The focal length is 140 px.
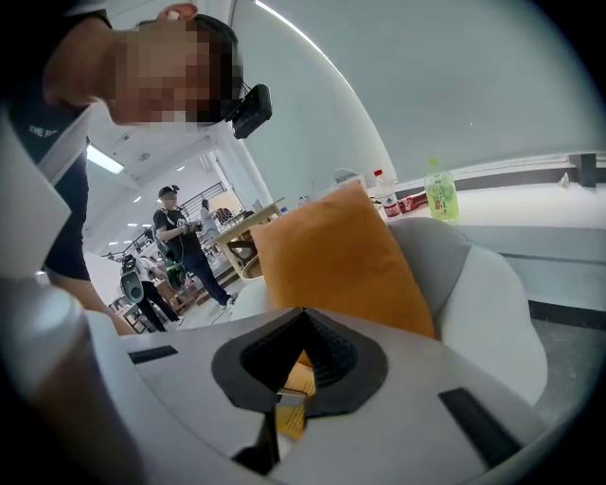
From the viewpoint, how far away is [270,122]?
43.18 inches

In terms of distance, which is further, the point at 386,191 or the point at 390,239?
the point at 386,191

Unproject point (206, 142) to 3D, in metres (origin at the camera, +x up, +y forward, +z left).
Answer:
(2.027, 2.395, 2.079)

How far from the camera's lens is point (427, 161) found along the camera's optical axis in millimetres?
419

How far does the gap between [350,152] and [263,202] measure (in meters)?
1.645

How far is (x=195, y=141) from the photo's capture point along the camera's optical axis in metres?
2.275

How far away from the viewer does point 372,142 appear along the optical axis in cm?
60.1

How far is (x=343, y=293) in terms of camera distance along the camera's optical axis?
28.8 cm

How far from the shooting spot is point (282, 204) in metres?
1.976

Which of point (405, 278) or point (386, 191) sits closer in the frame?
point (405, 278)

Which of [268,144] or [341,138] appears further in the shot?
[268,144]

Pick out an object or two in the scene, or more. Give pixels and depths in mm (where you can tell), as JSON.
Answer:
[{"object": "person", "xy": [180, 241]}, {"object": "pillow", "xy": [340, 255], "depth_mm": 309}]

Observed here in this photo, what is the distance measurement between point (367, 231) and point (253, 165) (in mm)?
2103

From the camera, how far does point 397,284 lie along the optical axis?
271 mm

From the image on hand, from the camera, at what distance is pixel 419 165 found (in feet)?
1.485

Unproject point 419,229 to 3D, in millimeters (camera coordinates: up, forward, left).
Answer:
(20, 336, -324)

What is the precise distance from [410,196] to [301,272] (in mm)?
544

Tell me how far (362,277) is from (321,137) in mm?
902
